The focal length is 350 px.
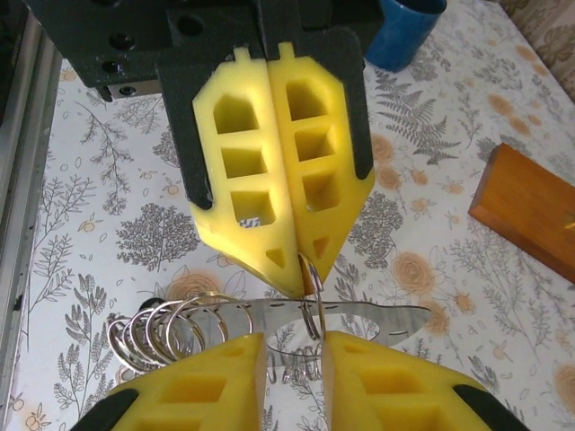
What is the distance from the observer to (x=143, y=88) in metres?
0.115

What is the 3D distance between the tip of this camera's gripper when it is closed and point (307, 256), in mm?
25

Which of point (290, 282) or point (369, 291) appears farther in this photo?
point (369, 291)

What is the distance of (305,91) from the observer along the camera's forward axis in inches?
3.66

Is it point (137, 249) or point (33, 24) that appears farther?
point (33, 24)

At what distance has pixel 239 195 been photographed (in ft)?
0.296

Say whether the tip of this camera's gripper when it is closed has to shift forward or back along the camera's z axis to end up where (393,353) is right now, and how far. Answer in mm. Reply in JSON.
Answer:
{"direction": "back", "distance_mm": 18}

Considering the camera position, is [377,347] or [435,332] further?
[435,332]

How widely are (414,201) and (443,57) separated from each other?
288 mm

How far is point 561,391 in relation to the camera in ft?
0.984

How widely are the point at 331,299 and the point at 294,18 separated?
0.781 ft

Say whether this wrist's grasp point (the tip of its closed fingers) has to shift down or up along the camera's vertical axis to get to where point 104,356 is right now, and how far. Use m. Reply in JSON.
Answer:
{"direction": "down", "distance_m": 0.059}

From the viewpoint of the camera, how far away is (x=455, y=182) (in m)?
0.395

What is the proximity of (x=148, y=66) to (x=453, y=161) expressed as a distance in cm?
38.7

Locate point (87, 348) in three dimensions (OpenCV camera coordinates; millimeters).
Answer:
(-136, 90, 234)

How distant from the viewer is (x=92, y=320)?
0.795 feet

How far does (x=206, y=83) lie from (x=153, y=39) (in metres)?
0.025

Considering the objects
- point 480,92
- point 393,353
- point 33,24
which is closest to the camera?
point 393,353

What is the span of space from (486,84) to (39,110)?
0.562 metres

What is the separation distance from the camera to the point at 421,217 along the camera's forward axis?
357 mm

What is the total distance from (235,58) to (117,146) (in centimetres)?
27.0

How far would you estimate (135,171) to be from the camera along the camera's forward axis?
1.007 feet

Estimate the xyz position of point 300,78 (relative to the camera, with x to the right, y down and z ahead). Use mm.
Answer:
(3, -35, 90)

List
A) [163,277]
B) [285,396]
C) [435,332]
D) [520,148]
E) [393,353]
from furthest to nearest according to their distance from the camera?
[520,148] > [435,332] > [163,277] > [285,396] > [393,353]

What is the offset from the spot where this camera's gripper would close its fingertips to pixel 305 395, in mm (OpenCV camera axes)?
(10, 94, 158)

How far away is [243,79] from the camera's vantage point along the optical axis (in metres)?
0.085

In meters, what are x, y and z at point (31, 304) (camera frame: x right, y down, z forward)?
(-0.178, 0.062, 0.239)
